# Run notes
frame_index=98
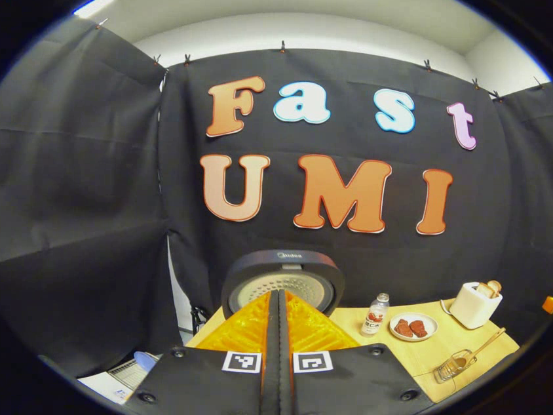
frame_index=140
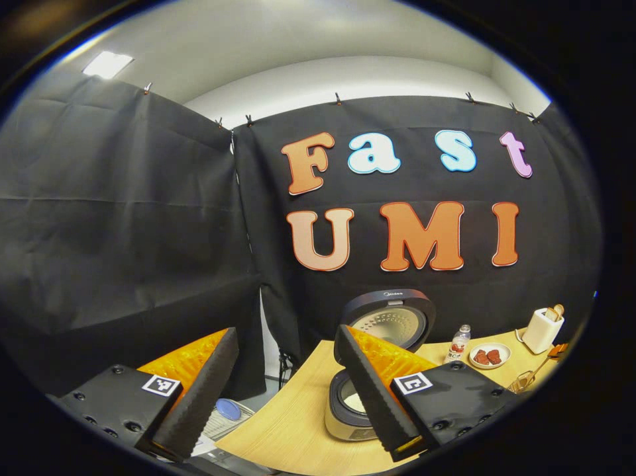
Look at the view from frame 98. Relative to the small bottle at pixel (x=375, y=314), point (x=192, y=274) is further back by 18.6 inches.
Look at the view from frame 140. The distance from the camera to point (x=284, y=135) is 38.5 inches.
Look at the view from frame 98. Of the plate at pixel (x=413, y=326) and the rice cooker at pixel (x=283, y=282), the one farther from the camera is the plate.
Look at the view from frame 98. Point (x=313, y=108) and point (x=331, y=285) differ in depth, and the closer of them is point (x=331, y=285).
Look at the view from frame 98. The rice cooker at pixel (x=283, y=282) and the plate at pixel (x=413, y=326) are 24.9 inches apart.
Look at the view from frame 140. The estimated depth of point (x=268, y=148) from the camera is 39.7 inches.
